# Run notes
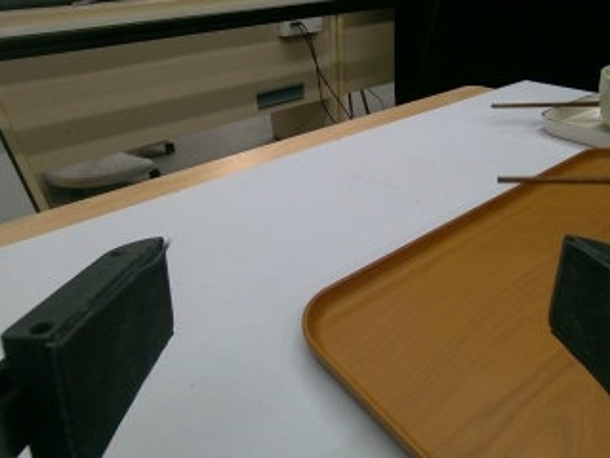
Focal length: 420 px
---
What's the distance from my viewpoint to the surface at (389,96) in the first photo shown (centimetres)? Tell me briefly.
185.0 centimeters, roughly.

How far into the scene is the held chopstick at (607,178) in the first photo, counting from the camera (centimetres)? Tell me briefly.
35.7 centimeters or so.

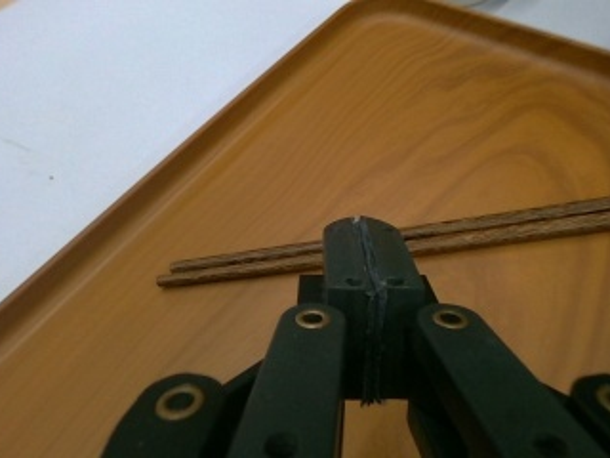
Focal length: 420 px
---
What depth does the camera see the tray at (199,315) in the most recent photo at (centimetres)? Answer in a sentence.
I'd estimate 15.5 centimeters.

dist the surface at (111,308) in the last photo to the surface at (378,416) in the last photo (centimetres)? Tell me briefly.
10.6 centimeters

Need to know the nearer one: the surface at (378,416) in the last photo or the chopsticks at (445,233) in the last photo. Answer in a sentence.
The surface at (378,416) in the last photo is the nearer one.

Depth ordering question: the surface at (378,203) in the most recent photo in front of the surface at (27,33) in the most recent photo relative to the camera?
Yes

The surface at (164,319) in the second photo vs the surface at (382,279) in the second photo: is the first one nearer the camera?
No

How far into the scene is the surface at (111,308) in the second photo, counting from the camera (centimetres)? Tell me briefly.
Depth: 16.0 centimeters.

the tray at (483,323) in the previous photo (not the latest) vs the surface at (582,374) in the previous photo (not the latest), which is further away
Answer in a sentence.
The tray at (483,323) in the previous photo (not the latest) is deeper.

